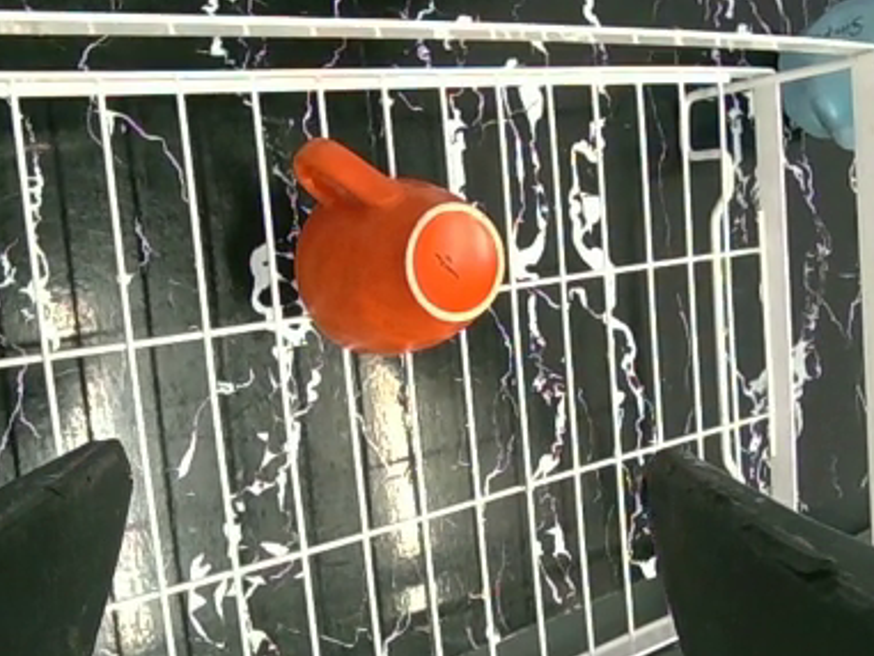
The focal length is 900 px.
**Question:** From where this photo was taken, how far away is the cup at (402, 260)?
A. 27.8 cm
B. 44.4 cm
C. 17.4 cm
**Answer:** A

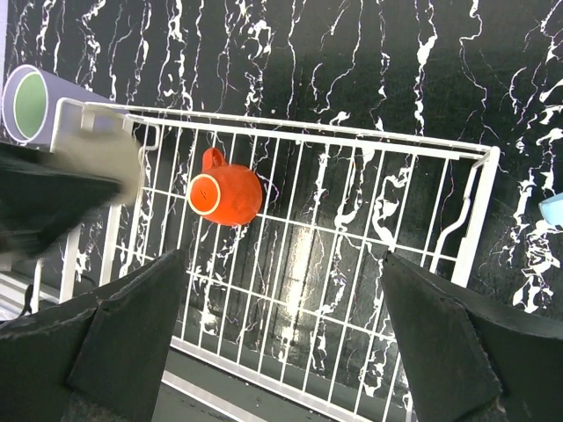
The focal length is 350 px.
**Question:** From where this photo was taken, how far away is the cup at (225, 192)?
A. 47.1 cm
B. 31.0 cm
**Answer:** B

